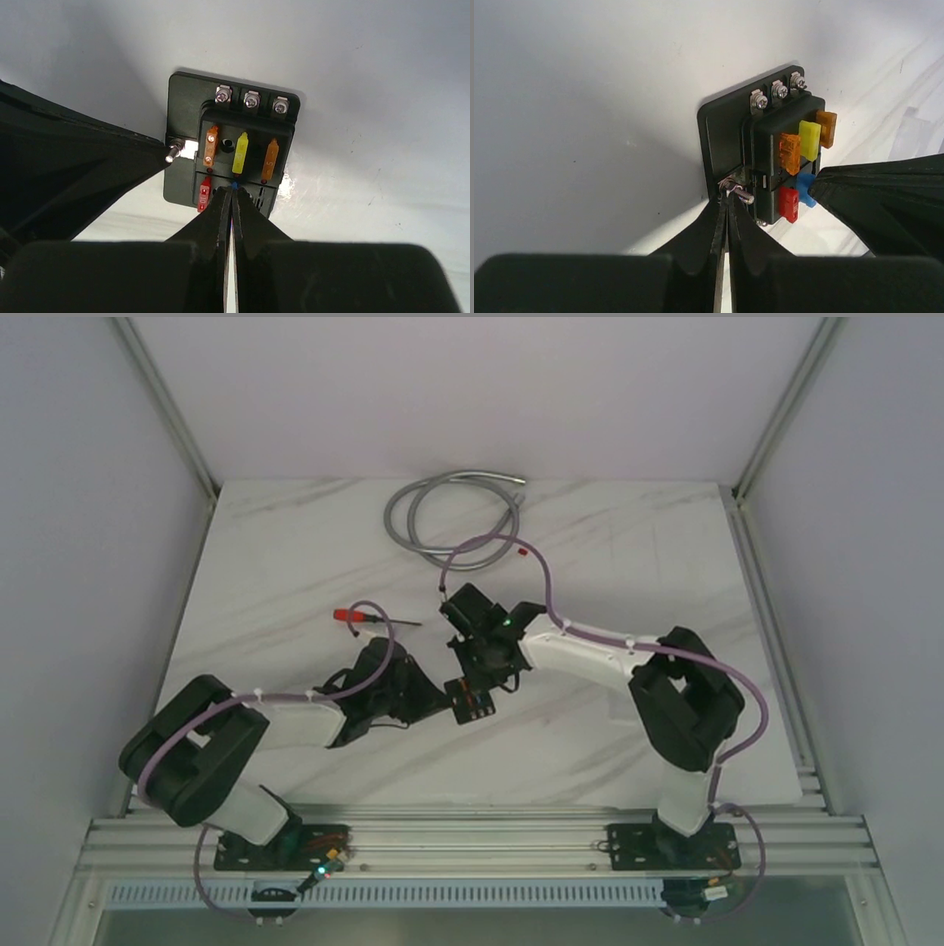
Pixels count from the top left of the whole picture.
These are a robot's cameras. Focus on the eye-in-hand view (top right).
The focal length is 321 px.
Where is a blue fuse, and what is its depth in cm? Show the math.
Pixel: (804, 190)
Edge pixels: (804, 172), (806, 205)
Size in the image = sqrt((806 - 804)^2 + (205 - 172)^2) = 33 px
Actual size: about 1.7 cm
Depth = focal length * actual size / size in the image = 321 * 1.7 / 33 = 16.5 cm
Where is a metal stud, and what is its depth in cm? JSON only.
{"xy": [741, 193], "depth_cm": 14.6}
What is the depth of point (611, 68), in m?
0.099
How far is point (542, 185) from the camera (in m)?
0.096
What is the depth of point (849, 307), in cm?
3.1
